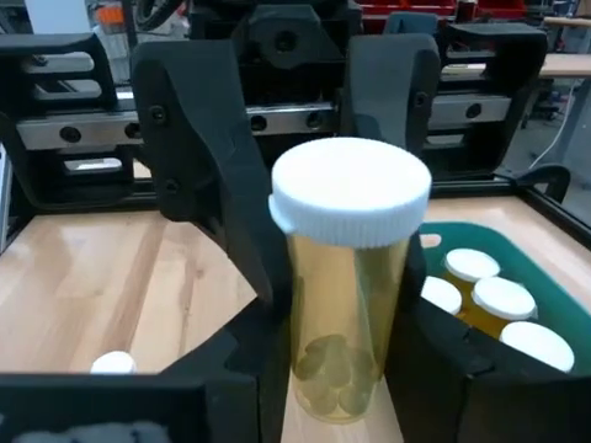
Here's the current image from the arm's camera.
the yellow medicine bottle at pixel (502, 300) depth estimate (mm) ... 308
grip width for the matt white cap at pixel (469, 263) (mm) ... 46
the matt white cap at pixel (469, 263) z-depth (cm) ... 35.1
